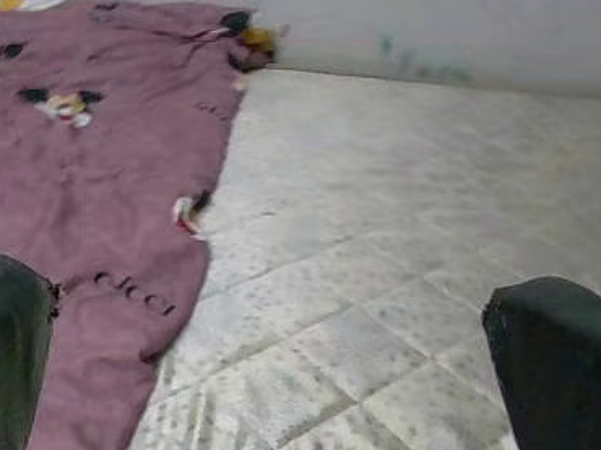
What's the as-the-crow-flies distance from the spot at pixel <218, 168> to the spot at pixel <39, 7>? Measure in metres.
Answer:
0.552 metres
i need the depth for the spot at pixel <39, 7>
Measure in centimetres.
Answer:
117.1 centimetres
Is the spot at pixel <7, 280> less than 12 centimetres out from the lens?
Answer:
yes
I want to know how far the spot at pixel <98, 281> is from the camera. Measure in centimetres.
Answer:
64.6 centimetres
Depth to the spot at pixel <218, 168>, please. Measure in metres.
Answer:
0.898 metres
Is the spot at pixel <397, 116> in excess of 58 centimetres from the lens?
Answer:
yes
